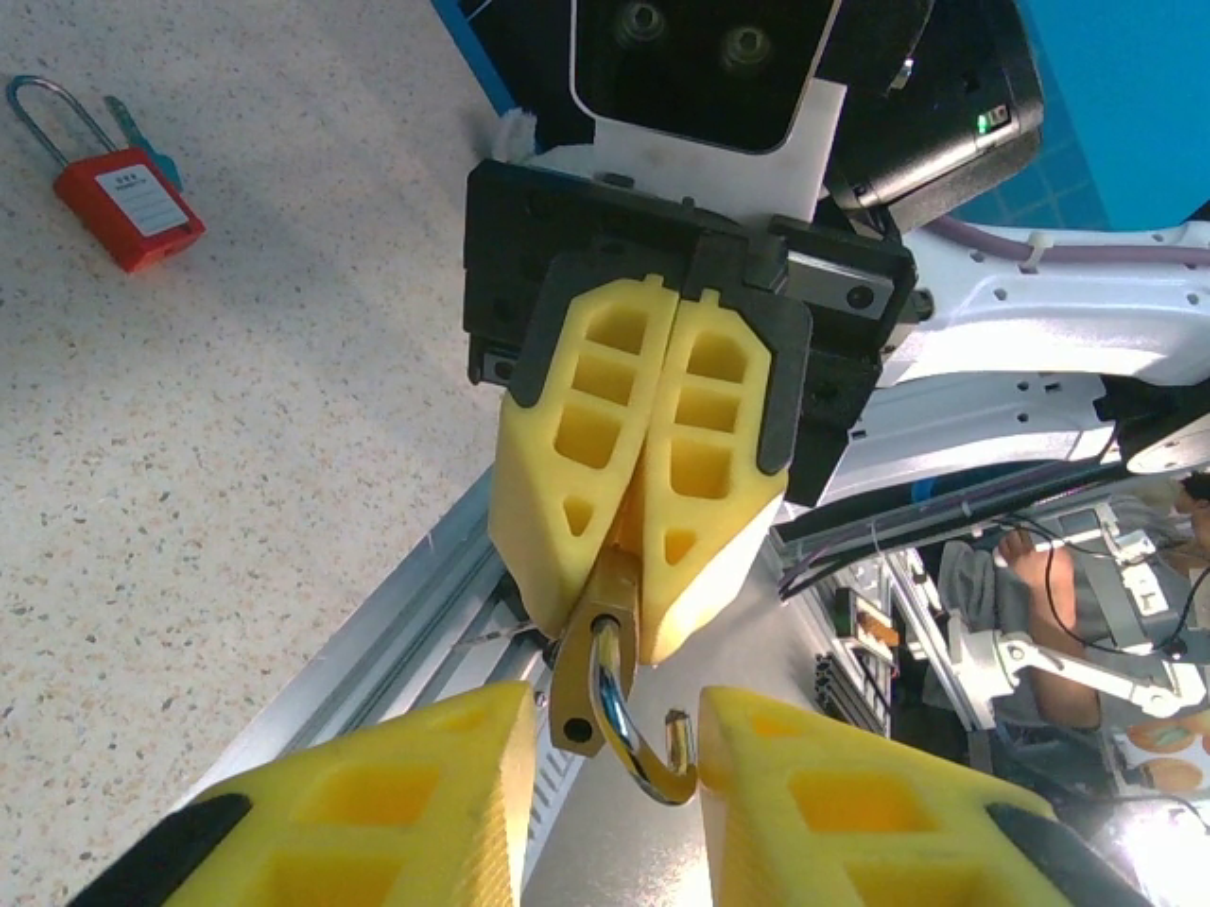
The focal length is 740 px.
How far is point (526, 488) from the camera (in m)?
0.123
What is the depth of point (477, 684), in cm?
41.5
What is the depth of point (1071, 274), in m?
0.314
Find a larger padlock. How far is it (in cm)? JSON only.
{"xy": [116, 189], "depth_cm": 32.0}
